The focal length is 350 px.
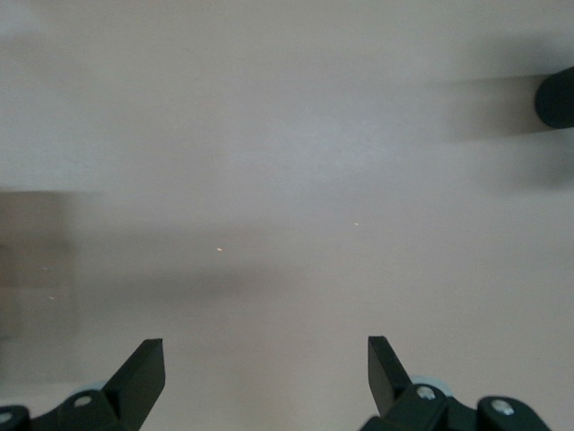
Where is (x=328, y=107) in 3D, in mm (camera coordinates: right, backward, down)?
(67, -594, -188)

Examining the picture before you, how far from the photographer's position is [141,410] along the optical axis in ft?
0.406

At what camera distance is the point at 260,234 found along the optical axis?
614 millimetres

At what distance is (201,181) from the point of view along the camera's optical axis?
0.603m

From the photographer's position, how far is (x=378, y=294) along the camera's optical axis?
630 mm

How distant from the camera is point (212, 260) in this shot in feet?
2.027

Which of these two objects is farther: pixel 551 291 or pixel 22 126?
pixel 551 291

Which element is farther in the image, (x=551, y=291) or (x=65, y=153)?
(x=551, y=291)

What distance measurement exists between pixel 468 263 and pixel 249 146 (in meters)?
0.445

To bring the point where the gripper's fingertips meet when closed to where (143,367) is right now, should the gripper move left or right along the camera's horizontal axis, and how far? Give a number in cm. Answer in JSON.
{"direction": "left", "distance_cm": 4.5}

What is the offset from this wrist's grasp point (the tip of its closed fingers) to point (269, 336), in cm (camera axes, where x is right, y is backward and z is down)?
(-2.5, -47.0, 15.8)

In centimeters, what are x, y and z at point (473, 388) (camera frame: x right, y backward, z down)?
(34.9, -65.2, 32.5)

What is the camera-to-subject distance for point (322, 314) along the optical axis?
63.1 centimetres

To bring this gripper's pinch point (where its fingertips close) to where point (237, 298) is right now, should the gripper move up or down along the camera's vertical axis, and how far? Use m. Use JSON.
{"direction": "down", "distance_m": 0.087}

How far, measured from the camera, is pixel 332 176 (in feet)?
1.988

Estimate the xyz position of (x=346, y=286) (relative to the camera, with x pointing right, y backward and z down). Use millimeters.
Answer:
(104, -627, 126)

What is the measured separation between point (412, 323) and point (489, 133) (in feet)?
1.201

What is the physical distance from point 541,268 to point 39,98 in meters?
0.936

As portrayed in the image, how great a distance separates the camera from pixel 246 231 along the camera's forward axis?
0.613 m

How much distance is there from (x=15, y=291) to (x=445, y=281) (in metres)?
0.775

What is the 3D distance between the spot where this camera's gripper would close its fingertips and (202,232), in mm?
472

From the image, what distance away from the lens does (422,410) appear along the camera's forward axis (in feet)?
0.318

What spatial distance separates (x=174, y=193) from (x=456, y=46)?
547 mm

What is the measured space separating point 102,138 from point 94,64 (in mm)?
124
